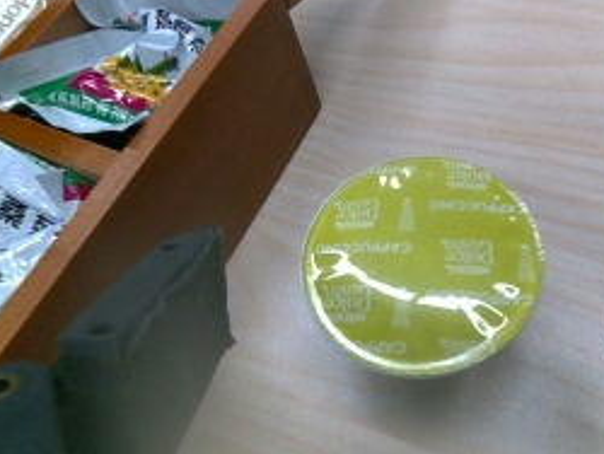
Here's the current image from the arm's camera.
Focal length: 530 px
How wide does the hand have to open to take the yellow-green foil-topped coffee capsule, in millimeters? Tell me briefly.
Somewhere near 52 mm.
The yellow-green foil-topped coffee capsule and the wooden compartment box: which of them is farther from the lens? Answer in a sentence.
The wooden compartment box, it's more distant.
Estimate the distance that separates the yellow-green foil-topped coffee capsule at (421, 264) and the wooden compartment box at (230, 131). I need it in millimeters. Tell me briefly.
Around 69 mm.
